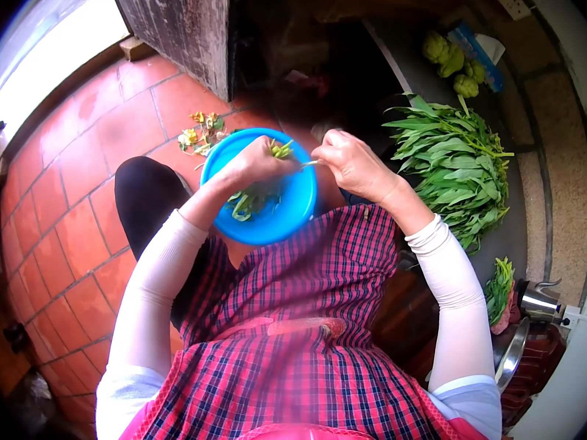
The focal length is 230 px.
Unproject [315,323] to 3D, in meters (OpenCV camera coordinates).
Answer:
(0.034, 0.163, 0.327)

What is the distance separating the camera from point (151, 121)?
620 mm

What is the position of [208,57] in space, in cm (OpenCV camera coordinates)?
(-22.6, -41.8, 44.3)

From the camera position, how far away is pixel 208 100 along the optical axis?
2.277 feet

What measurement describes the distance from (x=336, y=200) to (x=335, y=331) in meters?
0.482

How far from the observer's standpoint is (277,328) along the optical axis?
1.047ft

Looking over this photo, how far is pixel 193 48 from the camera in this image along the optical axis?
0.427 meters

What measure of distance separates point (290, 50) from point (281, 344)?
0.767 metres

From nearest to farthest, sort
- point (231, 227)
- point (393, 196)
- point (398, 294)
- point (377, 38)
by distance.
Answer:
point (393, 196) → point (377, 38) → point (231, 227) → point (398, 294)

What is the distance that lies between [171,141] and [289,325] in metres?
0.695

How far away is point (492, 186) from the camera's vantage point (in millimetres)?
259

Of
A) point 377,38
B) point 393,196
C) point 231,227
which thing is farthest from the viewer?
point 231,227

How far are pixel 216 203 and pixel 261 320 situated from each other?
0.644 feet

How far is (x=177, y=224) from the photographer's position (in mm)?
265

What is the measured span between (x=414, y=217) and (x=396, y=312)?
2.810 feet

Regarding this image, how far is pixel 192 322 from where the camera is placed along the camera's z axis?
32.8cm

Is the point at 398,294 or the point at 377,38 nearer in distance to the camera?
the point at 377,38

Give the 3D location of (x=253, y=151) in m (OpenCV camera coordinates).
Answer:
(-0.055, -0.093, 0.295)

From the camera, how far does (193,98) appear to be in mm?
680

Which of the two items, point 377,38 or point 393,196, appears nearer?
point 393,196

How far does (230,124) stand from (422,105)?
624mm

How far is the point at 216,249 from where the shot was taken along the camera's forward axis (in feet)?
1.315
